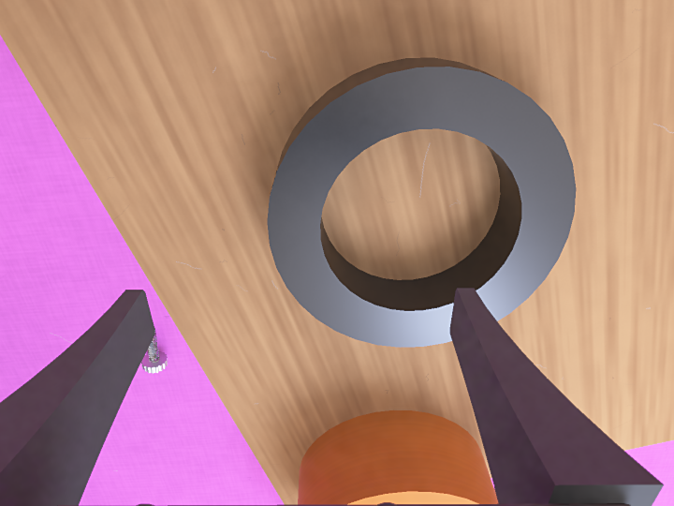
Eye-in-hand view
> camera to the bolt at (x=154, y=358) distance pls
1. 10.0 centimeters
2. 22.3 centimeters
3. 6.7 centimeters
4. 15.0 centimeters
2
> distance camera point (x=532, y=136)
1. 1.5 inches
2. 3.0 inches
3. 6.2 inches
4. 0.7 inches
3
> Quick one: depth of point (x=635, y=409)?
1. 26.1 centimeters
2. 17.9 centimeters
1
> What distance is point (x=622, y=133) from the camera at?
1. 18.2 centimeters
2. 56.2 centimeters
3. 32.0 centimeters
1
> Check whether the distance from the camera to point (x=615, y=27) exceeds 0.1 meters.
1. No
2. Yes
2
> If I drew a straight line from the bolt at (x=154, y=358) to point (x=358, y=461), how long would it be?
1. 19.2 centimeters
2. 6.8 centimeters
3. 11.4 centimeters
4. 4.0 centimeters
3
